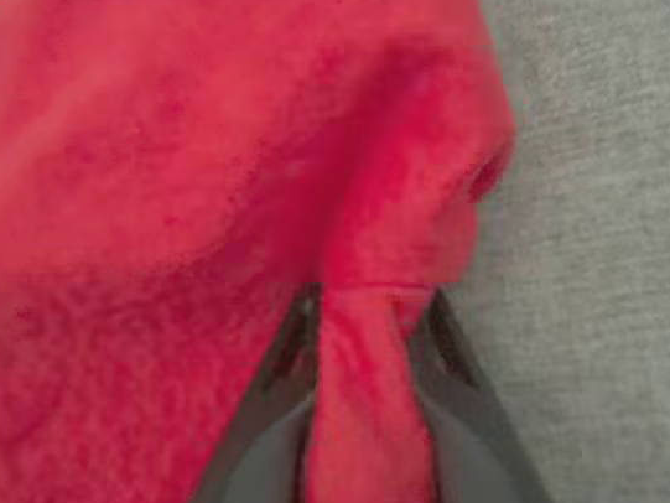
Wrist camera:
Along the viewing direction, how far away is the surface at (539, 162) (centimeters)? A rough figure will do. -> 10
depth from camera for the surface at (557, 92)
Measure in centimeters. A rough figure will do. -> 11
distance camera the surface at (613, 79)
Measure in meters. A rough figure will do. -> 0.10
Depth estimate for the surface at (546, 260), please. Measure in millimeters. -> 100
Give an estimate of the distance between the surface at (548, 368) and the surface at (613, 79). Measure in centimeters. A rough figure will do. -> 5
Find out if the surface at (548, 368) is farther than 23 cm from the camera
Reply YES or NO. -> NO
